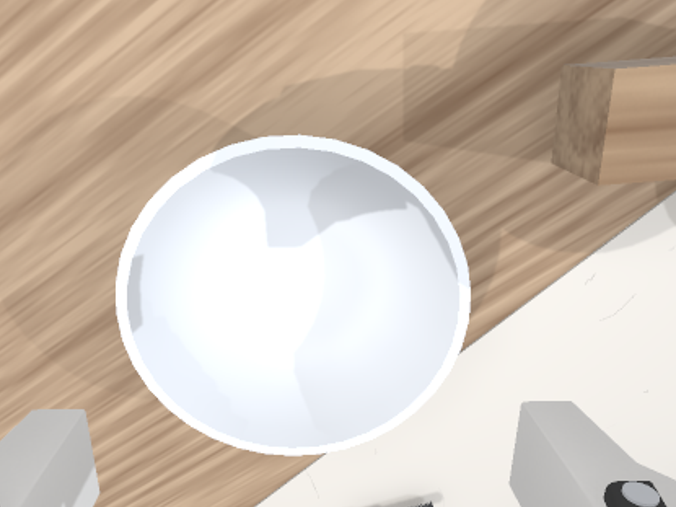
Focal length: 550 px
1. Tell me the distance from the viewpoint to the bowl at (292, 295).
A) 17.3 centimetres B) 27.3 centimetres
A)
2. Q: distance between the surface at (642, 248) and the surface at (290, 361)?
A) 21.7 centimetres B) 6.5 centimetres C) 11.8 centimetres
C)
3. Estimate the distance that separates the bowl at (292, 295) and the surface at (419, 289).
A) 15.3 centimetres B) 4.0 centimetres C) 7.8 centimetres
B)
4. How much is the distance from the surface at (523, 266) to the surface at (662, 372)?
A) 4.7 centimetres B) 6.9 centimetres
B)
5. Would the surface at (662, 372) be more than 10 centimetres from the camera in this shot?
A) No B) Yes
B)
